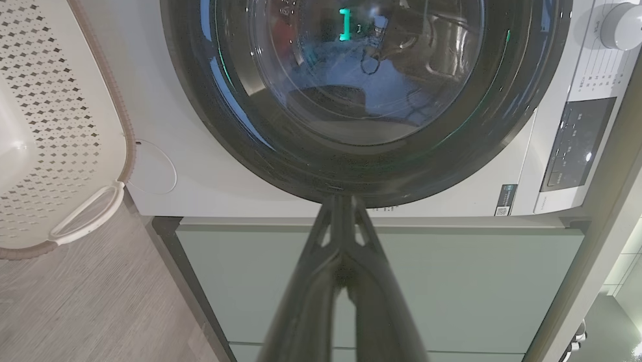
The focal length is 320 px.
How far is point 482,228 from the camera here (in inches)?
22.00

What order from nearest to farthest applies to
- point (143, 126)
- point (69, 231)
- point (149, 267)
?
point (69, 231) < point (143, 126) < point (149, 267)

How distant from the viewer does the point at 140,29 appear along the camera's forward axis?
17.63 inches

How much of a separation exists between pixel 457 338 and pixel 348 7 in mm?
736

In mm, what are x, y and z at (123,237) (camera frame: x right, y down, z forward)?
(-382, 108, 656)

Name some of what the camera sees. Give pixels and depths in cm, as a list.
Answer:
- door (365,58): 43.2 cm
- basket (34,104): 44.8 cm

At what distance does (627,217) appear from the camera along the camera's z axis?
0.459 meters

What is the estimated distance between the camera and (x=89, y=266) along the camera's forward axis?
1.914 ft

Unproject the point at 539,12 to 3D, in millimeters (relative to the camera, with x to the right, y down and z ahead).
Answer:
(249, -193, 329)

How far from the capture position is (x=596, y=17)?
13.75 inches

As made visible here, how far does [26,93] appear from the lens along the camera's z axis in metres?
0.440

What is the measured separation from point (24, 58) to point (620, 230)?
35.66 inches

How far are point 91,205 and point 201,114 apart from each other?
17.7 cm

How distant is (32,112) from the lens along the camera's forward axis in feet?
1.485

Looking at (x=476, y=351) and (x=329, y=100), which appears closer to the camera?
(x=329, y=100)

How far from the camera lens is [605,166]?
465 mm

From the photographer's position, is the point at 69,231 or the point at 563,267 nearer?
the point at 69,231

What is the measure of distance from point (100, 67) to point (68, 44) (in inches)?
1.65
